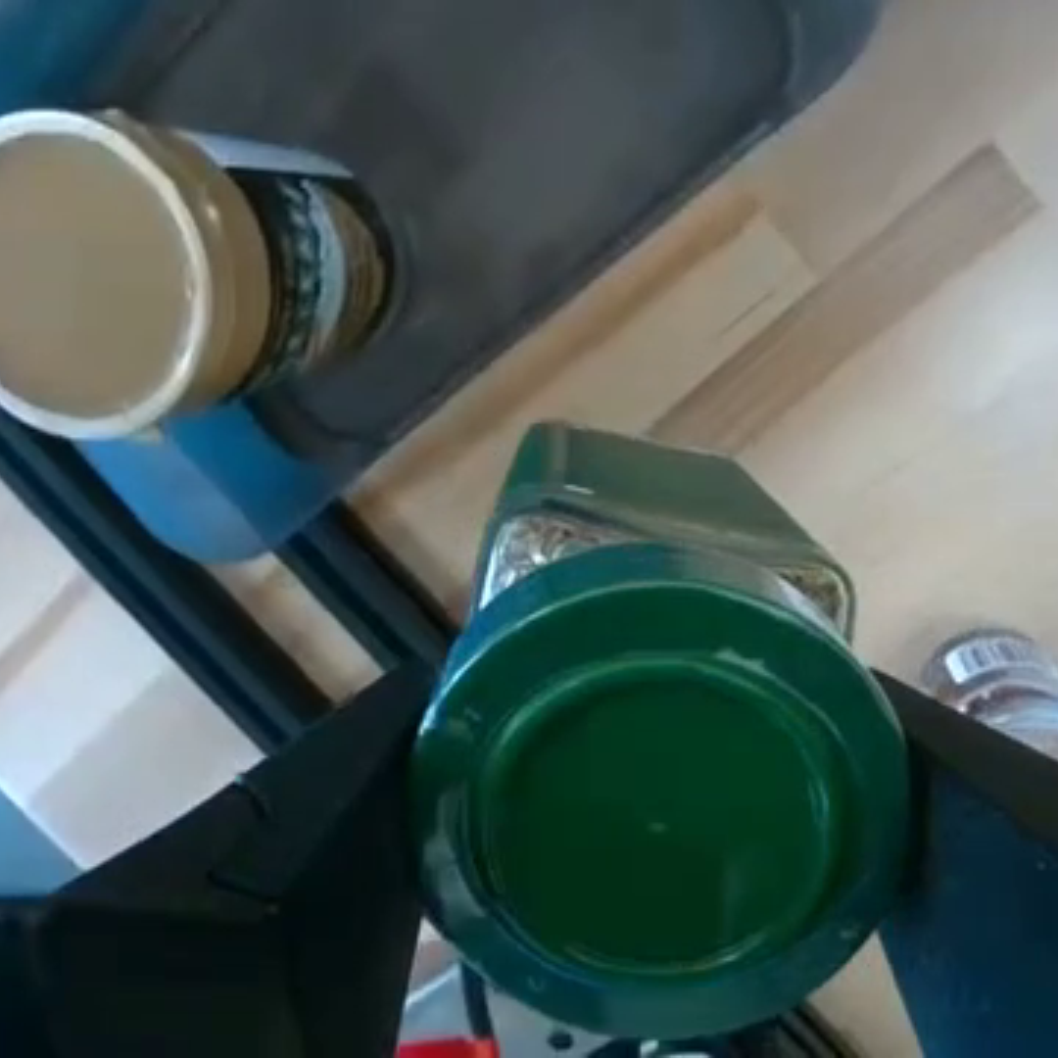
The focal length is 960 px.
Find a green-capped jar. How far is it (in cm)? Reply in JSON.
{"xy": [662, 771], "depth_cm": 8.0}
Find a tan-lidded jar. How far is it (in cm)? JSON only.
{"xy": [119, 271], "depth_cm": 17.7}
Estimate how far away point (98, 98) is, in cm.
27.6
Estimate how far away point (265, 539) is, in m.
0.294
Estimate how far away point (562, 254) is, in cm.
26.9
